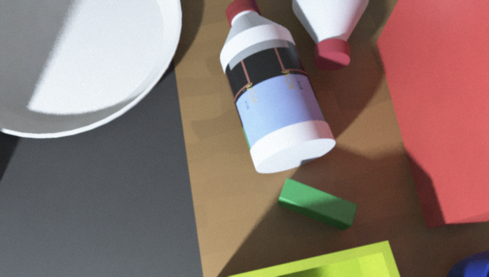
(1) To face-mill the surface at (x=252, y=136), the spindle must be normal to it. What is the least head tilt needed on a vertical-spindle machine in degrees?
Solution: 63
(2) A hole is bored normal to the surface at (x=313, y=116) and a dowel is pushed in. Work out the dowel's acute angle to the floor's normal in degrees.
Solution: 33
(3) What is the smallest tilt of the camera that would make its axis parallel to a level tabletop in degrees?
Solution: 70
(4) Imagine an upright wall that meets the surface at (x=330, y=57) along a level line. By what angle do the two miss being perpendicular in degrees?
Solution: 90
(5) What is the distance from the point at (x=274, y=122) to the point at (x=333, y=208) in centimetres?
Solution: 8
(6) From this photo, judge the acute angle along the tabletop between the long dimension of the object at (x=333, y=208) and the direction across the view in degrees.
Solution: 22
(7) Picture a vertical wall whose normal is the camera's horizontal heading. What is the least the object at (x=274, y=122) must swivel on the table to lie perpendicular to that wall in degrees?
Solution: 12
